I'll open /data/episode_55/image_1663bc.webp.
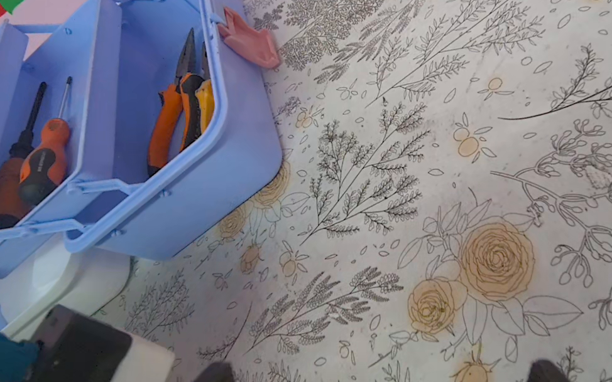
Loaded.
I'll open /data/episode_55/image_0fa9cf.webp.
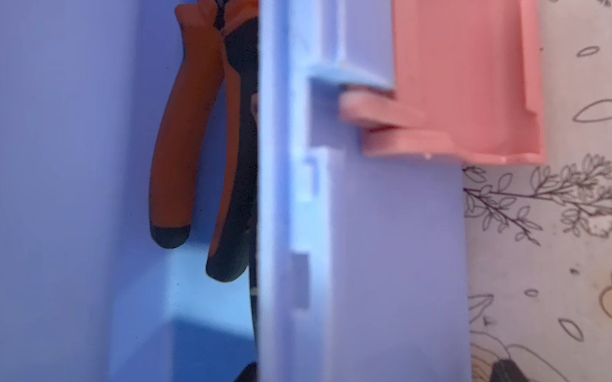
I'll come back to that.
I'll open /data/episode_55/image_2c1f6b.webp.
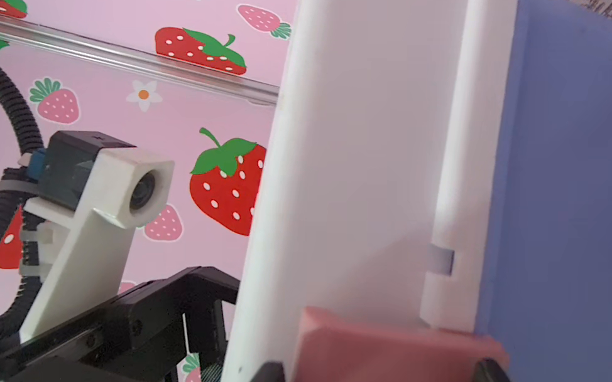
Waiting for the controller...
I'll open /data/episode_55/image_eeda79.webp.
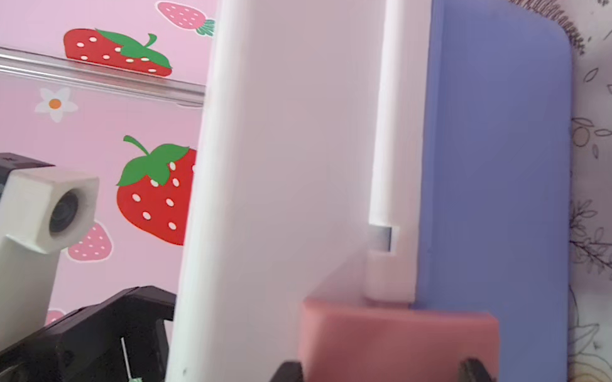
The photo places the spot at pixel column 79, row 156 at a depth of eighty-four centimetres.
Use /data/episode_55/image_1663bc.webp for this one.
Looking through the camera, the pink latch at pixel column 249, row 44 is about thirty-nine centimetres away.
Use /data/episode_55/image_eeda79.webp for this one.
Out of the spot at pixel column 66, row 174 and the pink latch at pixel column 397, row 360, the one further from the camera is the spot at pixel column 66, row 174.
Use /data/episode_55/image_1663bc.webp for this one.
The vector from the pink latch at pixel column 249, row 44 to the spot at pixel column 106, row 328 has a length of twenty-seven centimetres.
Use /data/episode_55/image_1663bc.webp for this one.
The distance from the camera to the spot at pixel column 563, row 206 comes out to twenty centimetres.
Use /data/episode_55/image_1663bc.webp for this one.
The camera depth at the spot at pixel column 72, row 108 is forty-two centimetres.
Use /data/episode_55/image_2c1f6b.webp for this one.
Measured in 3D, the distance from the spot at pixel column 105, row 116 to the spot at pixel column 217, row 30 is twenty-nine centimetres.
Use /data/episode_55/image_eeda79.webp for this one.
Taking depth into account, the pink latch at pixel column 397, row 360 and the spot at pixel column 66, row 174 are eighteen centimetres apart.
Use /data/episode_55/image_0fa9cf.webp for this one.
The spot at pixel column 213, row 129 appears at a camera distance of sixteen centimetres.
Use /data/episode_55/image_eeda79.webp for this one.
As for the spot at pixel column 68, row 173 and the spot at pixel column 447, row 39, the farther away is the spot at pixel column 68, row 173.
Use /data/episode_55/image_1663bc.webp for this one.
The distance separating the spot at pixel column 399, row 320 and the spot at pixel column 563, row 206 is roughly ten centimetres.
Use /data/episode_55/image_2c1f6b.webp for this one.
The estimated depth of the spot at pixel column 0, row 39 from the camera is eighty-six centimetres.
